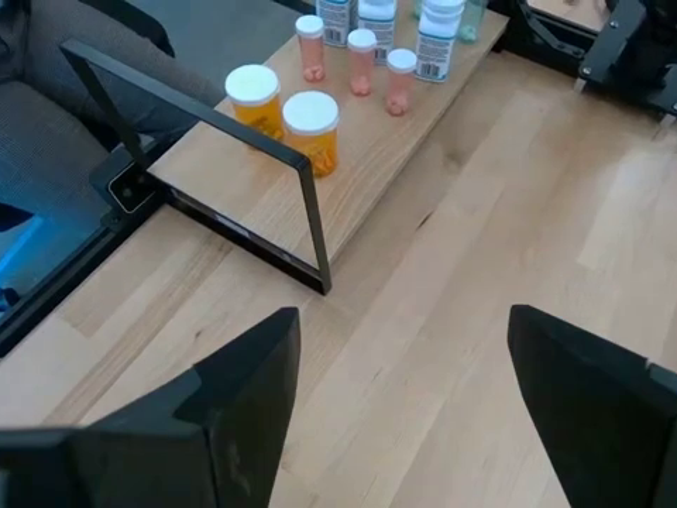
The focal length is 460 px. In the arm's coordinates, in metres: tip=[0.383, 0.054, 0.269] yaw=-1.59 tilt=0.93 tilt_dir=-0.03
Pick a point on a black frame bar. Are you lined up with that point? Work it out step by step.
Black frame bar: at (83, 57)
Spot straight below the gripper: (375, 473)
Error right in the image ≈ -0.200 m
Error up in the image ≈ 0.223 m
Image right, in the arm's axes = (cos(yaw), sin(yaw)) = (cos(-1.59), sin(-1.59)) = (-0.019, -1.000)
Image up, in the arm's axes = (-sin(yaw), cos(yaw)) = (1.000, -0.019)
Move = error right × image right + error up × image up = -0.200 × (-0.019, -1.000) + 0.223 × (1.000, -0.019) = (0.227, 0.196) m
Target = tip + move = (0.383, 0.054) + (0.227, 0.196) = (0.610, 0.250) m
Distance to move = √(0.227² + 0.196²) = 0.300 m
Lined up (within 0.02 m)? 0.300 ≥ 0.02, so no
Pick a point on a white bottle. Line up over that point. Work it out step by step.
White bottle: at (429, 71)
Spot straight below the gripper: (375, 473)
Error right in the image ≈ 0.054 m
Error up in the image ≈ 0.376 m
Image right, in the arm's axes = (cos(yaw), sin(yaw)) = (cos(-1.59), sin(-1.59)) = (-0.019, -1.000)
Image up, in the arm's axes = (-sin(yaw), cos(yaw)) = (1.000, -0.019)
Move = error right × image right + error up × image up = 0.054 × (-0.019, -1.000) + 0.376 × (1.000, -0.019) = (0.375, -0.061) m
Target = tip + move = (0.383, 0.054) + (0.375, -0.061) = (0.758, -0.007) m
Distance to move = √(0.375² + (-0.061)²) = 0.380 m
Lined up to begin with (within 0.02 m)? 0.380 ≥ 0.02, so no
